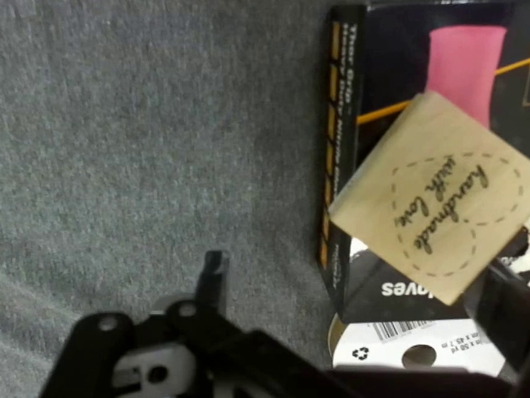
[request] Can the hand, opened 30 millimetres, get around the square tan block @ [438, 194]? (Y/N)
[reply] N.
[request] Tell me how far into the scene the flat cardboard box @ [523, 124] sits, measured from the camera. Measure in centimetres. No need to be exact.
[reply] Roughly 16 centimetres.
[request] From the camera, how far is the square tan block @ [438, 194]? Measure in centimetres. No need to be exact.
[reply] Roughly 15 centimetres.
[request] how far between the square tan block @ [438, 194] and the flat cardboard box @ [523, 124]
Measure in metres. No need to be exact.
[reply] Roughly 0.04 metres.
